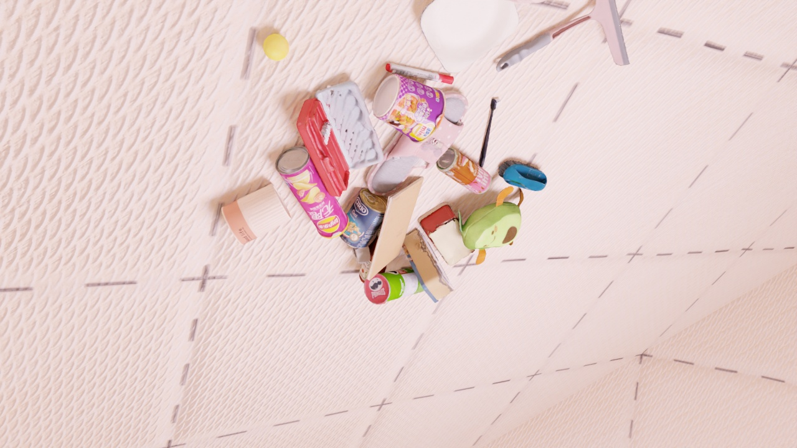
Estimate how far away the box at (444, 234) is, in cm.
139.1
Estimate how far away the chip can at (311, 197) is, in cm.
112.0
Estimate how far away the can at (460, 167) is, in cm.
125.6
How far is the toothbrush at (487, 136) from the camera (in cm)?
123.5
